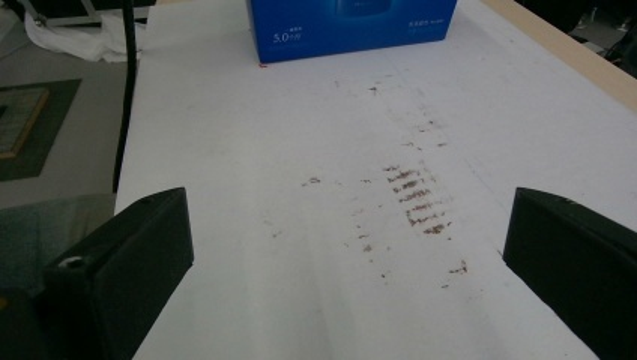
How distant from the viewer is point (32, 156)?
3.951 ft

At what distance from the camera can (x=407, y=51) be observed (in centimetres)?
41.2

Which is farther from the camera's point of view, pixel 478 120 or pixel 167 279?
pixel 478 120

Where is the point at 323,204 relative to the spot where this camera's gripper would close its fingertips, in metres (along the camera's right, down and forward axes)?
(-0.004, 0.014, 0.150)

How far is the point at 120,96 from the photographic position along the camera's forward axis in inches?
56.10

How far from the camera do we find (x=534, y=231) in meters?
0.080

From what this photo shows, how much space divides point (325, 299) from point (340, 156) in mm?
130

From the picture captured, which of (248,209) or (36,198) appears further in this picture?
(36,198)

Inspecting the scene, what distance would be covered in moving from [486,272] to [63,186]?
132.4 centimetres

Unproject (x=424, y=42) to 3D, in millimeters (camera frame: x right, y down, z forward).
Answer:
(139, -179, 425)

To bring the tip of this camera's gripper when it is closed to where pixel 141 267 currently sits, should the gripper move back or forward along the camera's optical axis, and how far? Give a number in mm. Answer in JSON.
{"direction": "back", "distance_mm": 44}

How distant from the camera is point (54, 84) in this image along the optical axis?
4.891ft

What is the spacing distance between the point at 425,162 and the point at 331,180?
0.287 feet

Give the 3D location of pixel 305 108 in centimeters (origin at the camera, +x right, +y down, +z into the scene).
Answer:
(-1.3, -7.4, 34.0)

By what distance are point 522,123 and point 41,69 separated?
6.697ft

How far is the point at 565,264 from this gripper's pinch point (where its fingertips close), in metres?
0.063

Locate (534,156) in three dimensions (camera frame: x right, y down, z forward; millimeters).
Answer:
(197, -21, 296)

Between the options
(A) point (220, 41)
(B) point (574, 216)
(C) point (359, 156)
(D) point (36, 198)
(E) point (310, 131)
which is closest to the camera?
(B) point (574, 216)

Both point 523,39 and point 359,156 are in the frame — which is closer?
point 359,156

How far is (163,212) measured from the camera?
0.256ft

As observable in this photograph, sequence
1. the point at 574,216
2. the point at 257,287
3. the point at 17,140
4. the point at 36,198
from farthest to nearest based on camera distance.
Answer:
the point at 17,140 > the point at 36,198 > the point at 257,287 > the point at 574,216

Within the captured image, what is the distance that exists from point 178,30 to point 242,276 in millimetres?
384

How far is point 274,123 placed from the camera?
325 millimetres

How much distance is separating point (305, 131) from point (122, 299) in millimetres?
268

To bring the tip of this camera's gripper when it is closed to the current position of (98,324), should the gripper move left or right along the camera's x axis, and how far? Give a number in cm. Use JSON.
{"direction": "left", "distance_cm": 4.6}

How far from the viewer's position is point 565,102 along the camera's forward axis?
34.5 centimetres

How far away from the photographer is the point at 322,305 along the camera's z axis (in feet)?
0.697
